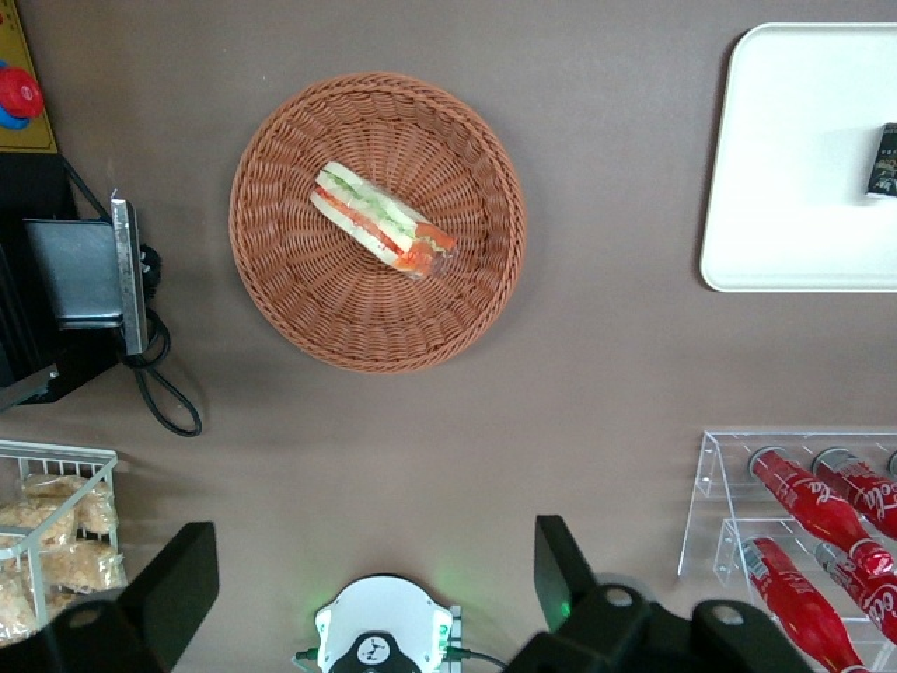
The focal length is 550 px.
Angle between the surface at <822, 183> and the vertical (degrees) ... 90
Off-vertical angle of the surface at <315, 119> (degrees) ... 36
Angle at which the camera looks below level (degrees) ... 72
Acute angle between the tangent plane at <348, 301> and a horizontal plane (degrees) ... 6
